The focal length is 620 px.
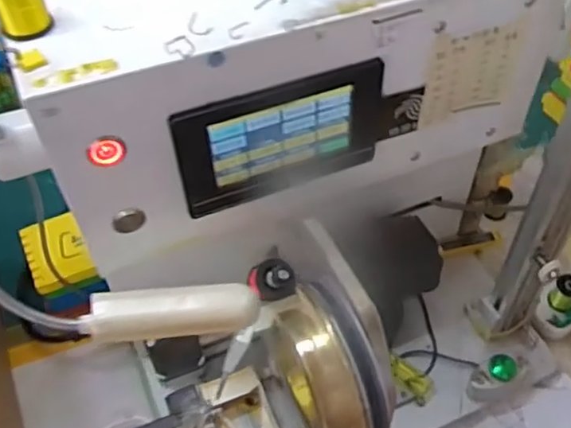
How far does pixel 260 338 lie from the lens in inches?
21.44

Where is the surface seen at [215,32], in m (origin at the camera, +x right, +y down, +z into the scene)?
(-0.037, -0.098, 0.342)

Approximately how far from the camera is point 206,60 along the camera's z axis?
33.6cm

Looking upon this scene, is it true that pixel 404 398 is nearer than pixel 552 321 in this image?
Yes

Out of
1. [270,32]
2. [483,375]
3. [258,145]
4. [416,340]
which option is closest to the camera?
[270,32]

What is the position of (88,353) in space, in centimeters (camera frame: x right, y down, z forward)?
(-18.4, 13.2, 58.9)

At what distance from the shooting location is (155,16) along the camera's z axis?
354mm

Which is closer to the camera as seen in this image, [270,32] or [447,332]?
[270,32]

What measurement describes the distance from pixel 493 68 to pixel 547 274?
0.161 metres

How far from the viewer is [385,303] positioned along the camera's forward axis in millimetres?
574

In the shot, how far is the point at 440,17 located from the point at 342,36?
6.9 cm

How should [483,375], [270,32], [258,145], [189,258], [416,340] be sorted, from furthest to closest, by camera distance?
[416,340], [483,375], [189,258], [258,145], [270,32]

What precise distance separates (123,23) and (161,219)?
123 mm

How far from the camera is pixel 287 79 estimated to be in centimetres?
36.4

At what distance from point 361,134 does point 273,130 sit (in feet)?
0.220

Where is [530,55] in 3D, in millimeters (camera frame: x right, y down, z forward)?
(174, -112, 438)

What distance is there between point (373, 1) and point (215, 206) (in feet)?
0.535

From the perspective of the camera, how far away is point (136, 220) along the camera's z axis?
39.8cm

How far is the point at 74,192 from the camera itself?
36.3cm

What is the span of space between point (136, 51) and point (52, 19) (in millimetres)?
60

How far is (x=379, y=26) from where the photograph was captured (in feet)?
1.197

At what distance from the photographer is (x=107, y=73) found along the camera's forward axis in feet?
1.046

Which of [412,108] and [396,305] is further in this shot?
[396,305]
